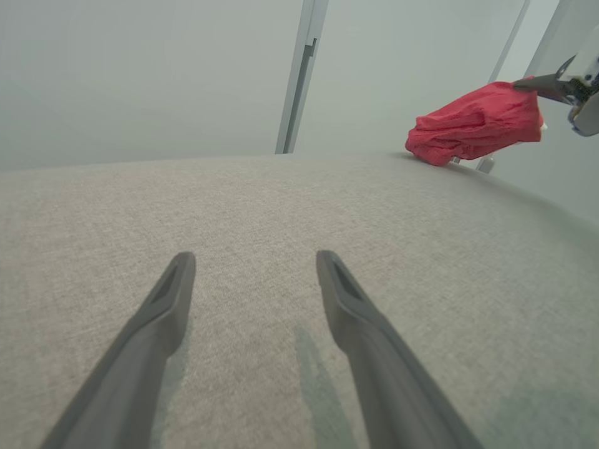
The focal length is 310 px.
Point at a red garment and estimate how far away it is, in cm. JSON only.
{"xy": [492, 119], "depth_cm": 34.9}
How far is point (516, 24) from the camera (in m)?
1.059
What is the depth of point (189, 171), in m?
0.260
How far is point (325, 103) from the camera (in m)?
0.759
